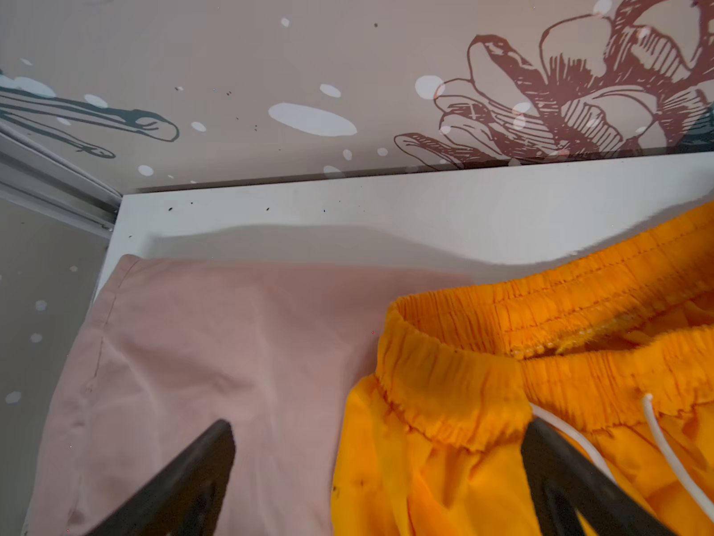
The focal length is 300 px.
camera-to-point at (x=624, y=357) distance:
162mm
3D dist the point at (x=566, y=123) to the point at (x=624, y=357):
157mm
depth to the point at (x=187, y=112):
236mm
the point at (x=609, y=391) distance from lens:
164mm
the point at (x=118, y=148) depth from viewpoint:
280mm
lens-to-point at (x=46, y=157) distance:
291mm
